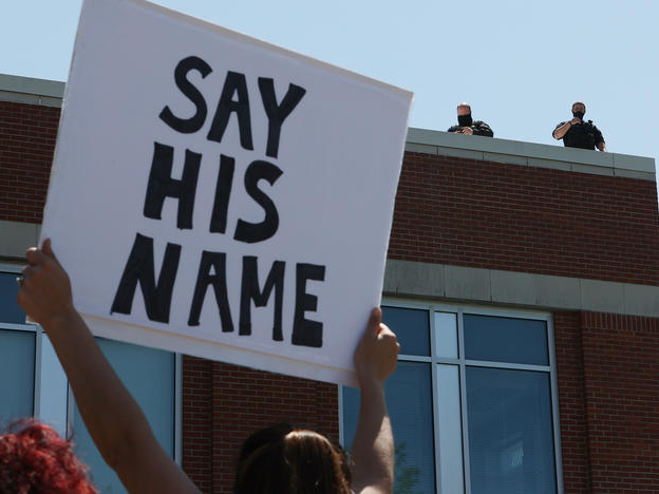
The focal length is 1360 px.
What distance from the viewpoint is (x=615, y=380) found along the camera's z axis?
15414 millimetres

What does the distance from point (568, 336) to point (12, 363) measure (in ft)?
20.7

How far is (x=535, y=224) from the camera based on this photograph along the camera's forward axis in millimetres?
15547

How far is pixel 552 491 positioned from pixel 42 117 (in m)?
6.78

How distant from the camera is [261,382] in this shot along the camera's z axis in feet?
44.9

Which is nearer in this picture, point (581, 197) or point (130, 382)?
point (130, 382)

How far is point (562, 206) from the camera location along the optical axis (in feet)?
51.6

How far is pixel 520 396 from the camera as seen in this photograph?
49.2 ft

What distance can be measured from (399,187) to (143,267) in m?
11.6

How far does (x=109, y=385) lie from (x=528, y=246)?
1288cm

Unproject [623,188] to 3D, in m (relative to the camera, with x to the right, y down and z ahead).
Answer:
(3.50, -0.70, 16.16)

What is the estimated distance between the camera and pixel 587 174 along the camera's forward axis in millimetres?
15992

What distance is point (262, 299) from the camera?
3625mm

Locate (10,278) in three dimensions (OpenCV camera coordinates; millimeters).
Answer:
(-3031, 296, 12898)

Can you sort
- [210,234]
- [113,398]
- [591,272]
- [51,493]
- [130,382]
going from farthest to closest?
[591,272] > [130,382] > [210,234] > [113,398] > [51,493]

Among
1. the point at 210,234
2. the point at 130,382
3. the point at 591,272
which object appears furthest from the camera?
the point at 591,272

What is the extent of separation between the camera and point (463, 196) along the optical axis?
49.9 feet

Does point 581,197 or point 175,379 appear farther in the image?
point 581,197

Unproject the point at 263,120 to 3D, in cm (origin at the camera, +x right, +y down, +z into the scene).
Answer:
(-18, -35, 375)

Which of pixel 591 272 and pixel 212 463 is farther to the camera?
pixel 591 272

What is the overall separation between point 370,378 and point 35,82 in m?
10.4

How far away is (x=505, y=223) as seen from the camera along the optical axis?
15352 millimetres

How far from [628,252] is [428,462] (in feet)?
12.0
